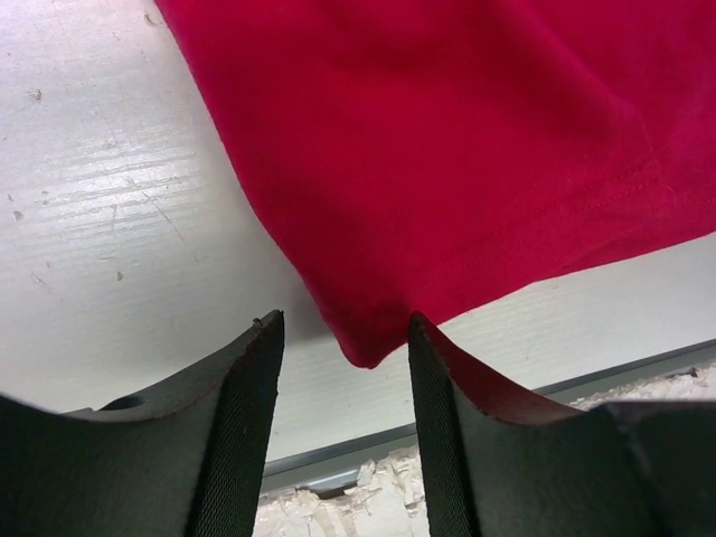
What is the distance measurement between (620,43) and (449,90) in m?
0.056

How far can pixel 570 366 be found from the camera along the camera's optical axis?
0.205 m

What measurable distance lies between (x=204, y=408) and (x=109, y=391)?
0.112 meters

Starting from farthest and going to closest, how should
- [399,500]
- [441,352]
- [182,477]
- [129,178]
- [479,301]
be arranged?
[399,500], [479,301], [129,178], [441,352], [182,477]

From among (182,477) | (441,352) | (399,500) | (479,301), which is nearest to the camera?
(182,477)

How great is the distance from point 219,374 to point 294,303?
67mm

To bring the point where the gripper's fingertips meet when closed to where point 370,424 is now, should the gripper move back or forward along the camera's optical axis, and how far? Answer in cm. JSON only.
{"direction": "forward", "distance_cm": 5.0}

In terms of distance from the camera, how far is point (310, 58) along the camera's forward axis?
11.8cm

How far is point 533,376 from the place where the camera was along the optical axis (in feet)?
0.669

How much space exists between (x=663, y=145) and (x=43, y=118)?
193mm

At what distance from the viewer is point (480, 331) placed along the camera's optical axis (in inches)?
7.25

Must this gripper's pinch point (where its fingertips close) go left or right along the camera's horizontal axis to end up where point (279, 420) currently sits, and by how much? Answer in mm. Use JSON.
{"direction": "left", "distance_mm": 29}

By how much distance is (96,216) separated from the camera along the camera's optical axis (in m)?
0.131

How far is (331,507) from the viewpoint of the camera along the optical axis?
0.209 metres

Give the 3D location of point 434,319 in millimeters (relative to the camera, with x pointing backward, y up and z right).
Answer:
(-159, -17, 25)

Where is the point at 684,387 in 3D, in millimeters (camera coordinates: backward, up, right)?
(-218, -59, 161)

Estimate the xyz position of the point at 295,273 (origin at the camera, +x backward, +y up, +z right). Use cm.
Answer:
(-15.4, -0.1, -2.4)

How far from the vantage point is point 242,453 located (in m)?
0.098

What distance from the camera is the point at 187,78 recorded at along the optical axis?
0.119 m

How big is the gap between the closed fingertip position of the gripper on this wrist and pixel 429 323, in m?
0.032

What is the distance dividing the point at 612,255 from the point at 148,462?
0.164m

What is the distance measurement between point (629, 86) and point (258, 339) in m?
0.139

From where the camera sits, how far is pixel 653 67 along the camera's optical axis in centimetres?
13.8

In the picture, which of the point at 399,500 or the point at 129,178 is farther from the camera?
the point at 399,500

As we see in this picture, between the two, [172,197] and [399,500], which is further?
[399,500]

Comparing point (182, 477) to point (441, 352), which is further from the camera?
point (441, 352)

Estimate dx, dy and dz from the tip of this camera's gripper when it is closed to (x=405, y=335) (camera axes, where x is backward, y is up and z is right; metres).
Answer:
(-0.012, 0.001, 0.023)
